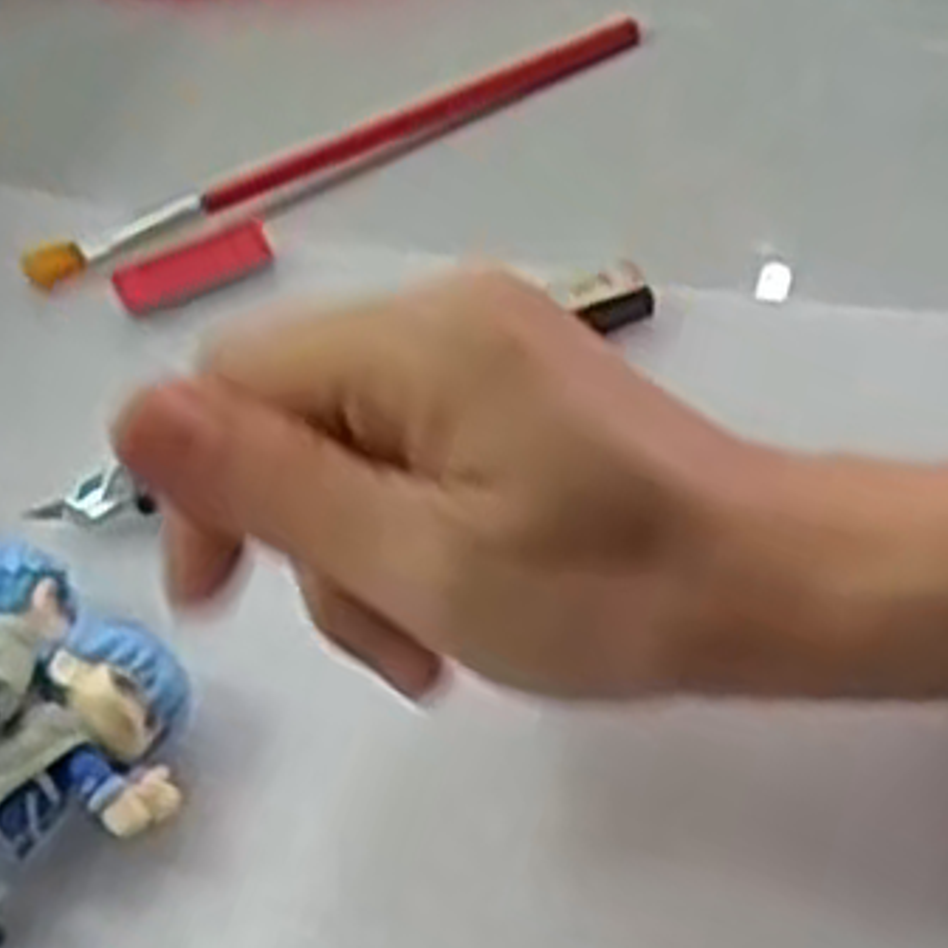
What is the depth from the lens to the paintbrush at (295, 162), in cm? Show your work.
Opposite edges: (25, 280), (640, 37)
True span across the view: about 16.6 cm
Span in pixels = sqrt((640 - 25)^2 + (280 - 37)^2) = 661 px
Focal length: about 1960 px
Depth = focal length * true span / span in pixels = 1960 * 16.6 / 661 = 49.2 cm
